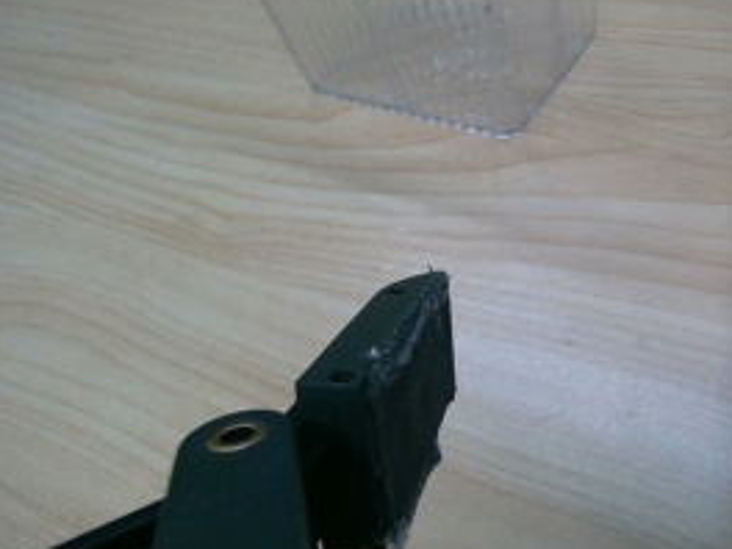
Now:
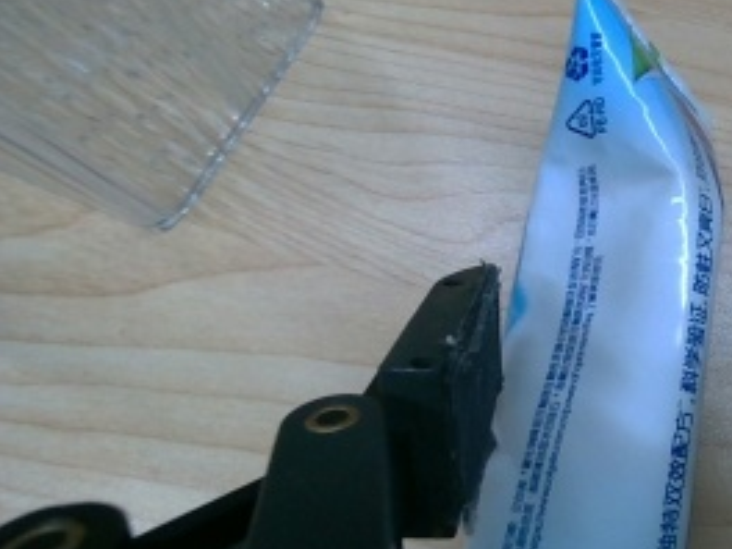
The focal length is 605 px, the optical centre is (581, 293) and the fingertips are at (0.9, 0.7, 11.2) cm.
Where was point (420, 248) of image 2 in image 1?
[688, 142]
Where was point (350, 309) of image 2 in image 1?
[645, 173]
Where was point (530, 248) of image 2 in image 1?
out of view
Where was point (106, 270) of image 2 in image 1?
[475, 158]
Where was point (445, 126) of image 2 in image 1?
[691, 83]
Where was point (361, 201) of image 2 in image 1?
[643, 120]
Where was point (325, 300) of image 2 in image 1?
[627, 169]
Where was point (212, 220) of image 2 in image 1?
[541, 133]
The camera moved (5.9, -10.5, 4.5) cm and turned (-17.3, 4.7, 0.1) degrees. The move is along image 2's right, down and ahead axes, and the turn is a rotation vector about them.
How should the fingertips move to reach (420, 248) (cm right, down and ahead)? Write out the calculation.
Same point in image 1: (688, 142)
Lens distortion: small
Without the rotation = (688, 142) rotated by (17.3, -4.7, -0.1) degrees = (647, -72)
Disparity in y = -72 - 248 = -320 px
Pixels from centre = -72 - 293 = -365 px
Depth = (focal length * move down - pixels from centre * move ahead) / disparity = (605 * (-10.5) - (-365) * 4.5) / (-320) = (-6352.5 - (-1642.5)) / (-320) = -4710 / (-320) = 14.7 cm
Right of the camera = (x - centre x) * depth / focal length = (420 - 581) * 14.7 / 605 = -3.9 cm
Down from the camera = (y - centre y) * depth / focal length = (248 - 293) * 14.7 / 605 = -1.1 cm
Offset = (right, down, depth) - fingertips = (-3.9, -1.1, 14.7) - (0.9, 0.7, 11.2) = (-4.8, -1.8, 3.5) cm
Between the fingers? no
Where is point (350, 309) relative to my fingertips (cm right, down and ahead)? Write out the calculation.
Same point in image 1: (645, 173)
Lens distortion: small
Without the rotation = (645, 173) rotated by (17.3, -4.7, -0.1) degrees = (599, -35)
Disparity in y = -35 - 309 = -344 px
Pixels from centre = -35 - 293 = -328 px
Depth = (focal length * move down - pixels from centre * move ahead) / disparity = (605 * (-10.5) - (-328) * 4.5) / (-344) = (-6352.5 - (-1476)) / (-344) = -4876.5 / (-344) = 14.2 cm
Right of the camera = (x - centre x) * depth / focal length = (350 - 581) * 14.2 / 605 = -5.4 cm
Down from the camera = (y - centre y) * depth / focal length = (309 - 293) * 14.2 / 605 = 0.4 cm
Offset = (right, down, depth) - fingertips = (-5.4, 0.4, 14.2) - (0.9, 0.7, 11.2) = (-6.3, -0.3, 3.0) cm
Between the fingers? no
